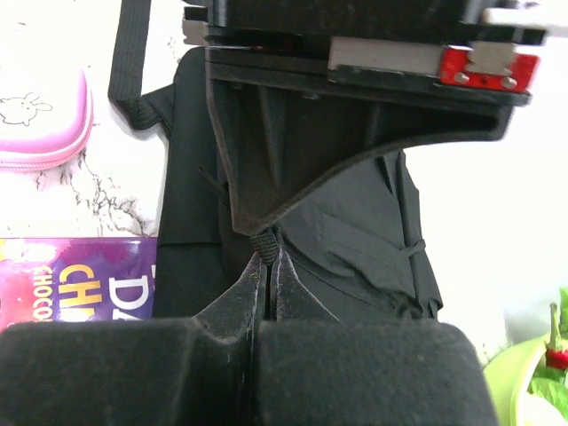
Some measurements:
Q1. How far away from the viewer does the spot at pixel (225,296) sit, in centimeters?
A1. 9.7cm

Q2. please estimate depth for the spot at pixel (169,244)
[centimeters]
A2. 24.2cm

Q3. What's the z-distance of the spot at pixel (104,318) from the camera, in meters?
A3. 0.208m

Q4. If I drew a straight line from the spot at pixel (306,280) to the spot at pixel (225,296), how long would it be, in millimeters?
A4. 196mm

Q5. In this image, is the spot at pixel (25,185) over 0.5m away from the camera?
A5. no

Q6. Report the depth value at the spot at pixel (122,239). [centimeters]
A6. 23.6cm

